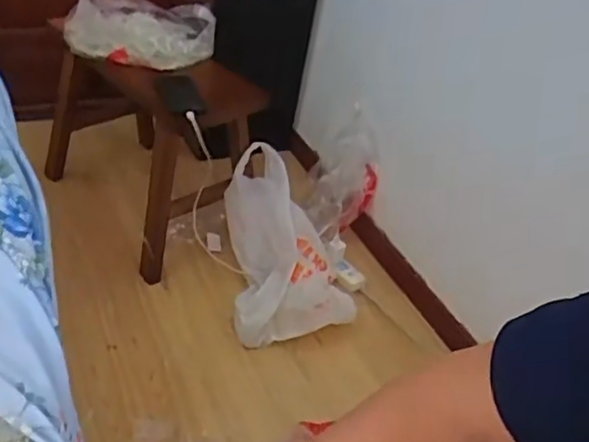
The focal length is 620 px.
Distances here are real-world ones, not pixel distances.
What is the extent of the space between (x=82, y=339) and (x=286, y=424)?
1.542ft

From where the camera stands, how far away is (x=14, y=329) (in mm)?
457

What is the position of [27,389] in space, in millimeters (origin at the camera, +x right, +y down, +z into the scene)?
(-186, 117, 418)

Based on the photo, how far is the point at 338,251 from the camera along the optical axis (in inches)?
63.60

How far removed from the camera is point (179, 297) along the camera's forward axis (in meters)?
1.482

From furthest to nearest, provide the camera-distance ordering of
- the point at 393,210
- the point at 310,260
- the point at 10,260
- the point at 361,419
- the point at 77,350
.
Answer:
the point at 393,210, the point at 310,260, the point at 77,350, the point at 10,260, the point at 361,419

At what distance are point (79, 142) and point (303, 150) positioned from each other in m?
0.678

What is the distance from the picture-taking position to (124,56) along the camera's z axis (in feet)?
4.447

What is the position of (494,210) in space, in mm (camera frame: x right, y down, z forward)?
(582, -33, 1914)

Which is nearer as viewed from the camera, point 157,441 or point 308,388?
point 157,441

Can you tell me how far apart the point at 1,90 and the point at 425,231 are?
4.393 feet

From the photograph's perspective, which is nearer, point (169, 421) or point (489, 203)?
point (169, 421)

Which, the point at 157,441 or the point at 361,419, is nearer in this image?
the point at 361,419

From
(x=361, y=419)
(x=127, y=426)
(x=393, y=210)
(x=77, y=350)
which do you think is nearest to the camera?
(x=361, y=419)

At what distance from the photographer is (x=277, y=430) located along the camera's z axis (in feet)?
4.270

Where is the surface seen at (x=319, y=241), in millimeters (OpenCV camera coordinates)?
(59, 51, 1579)

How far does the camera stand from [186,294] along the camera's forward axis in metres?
1.498

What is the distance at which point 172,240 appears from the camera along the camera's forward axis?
5.160 ft

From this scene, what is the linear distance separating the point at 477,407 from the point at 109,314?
1110 millimetres

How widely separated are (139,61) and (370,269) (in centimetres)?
76.3

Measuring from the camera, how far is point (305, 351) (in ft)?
4.651

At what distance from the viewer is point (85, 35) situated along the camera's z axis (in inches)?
52.97

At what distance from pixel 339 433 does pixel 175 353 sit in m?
1.007
